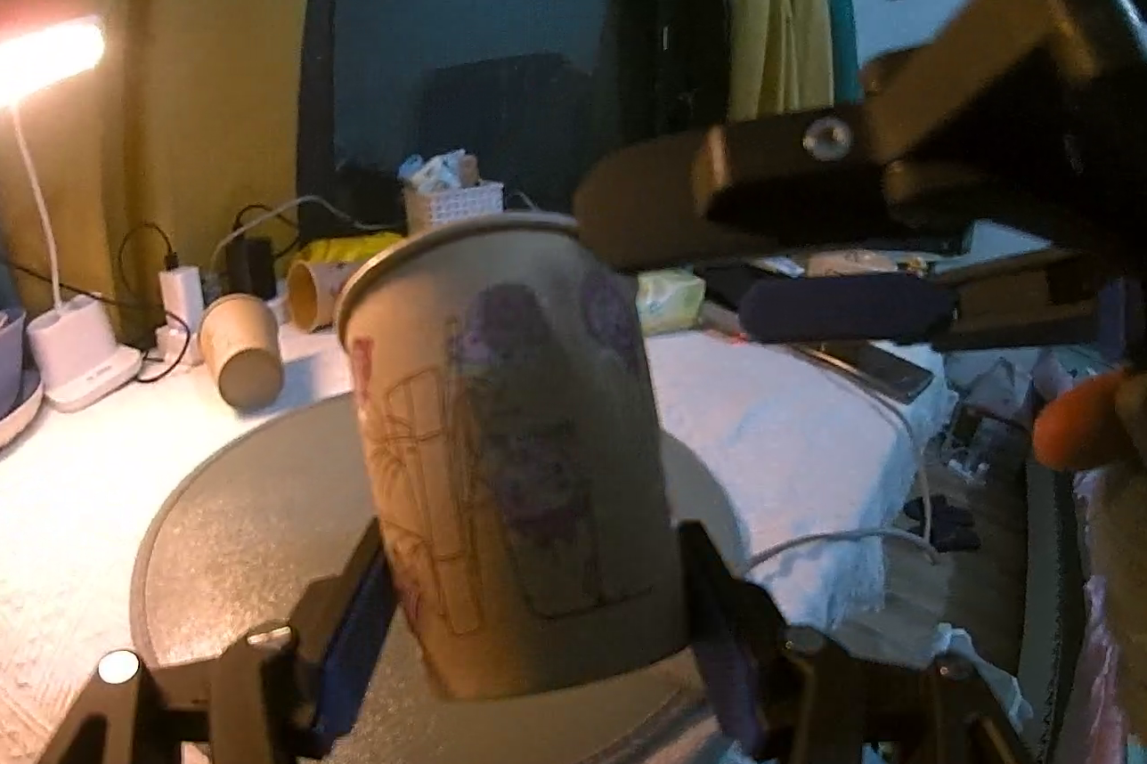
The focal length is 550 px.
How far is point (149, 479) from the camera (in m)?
0.283
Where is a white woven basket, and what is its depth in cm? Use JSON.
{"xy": [444, 207], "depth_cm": 59.5}
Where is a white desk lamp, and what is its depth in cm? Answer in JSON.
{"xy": [83, 364], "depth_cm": 38.5}
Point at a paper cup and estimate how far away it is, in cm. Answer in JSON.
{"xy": [508, 425], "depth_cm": 8.6}
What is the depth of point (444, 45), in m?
0.717
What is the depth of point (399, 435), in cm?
9.2
